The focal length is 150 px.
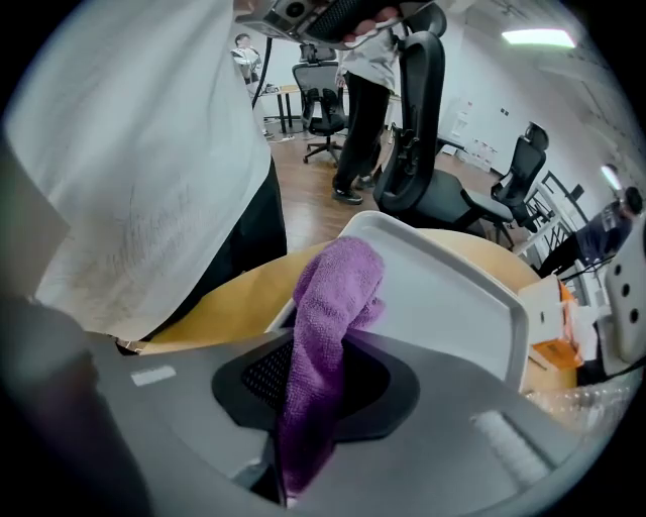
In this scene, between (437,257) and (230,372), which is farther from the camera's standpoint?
(437,257)

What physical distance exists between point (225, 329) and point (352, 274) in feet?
0.442

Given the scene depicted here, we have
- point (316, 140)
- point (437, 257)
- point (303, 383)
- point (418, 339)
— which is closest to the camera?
point (303, 383)

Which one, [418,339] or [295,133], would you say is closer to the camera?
[418,339]

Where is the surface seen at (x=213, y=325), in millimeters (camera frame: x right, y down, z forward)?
(-110, 75, 129)

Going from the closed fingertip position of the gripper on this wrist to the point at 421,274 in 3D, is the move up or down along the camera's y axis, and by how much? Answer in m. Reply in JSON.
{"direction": "up", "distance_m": 0.031}

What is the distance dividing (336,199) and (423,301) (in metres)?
1.253

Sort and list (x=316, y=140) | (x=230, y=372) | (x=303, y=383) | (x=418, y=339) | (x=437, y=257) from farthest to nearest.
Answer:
(x=316, y=140) → (x=437, y=257) → (x=418, y=339) → (x=303, y=383) → (x=230, y=372)

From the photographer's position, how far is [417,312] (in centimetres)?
12.4

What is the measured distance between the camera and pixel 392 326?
0.394ft

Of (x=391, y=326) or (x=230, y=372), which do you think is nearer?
(x=230, y=372)

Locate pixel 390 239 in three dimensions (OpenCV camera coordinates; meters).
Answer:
(0.078, -0.015, 0.161)

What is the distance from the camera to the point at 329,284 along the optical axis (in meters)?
0.094

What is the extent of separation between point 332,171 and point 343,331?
1718mm

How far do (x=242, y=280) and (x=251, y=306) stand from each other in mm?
31

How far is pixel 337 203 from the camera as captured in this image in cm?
125.8

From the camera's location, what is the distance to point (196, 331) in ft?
0.407

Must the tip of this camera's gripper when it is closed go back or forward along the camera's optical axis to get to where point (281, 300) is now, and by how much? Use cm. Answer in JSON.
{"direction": "forward", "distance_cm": 3.4}

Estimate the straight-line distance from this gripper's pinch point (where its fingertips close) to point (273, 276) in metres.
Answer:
0.070

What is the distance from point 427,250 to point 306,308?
148 millimetres

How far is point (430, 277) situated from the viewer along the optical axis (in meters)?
0.139

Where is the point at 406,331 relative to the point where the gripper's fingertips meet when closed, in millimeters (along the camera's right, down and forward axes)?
(84, 18, 11)

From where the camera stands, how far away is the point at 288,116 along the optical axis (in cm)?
233.2

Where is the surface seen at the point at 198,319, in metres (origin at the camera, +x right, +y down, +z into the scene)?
(-0.132, 0.072, 0.130)

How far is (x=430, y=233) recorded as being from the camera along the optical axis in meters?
0.181

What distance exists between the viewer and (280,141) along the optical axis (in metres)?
2.030

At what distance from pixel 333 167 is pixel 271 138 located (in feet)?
4.869
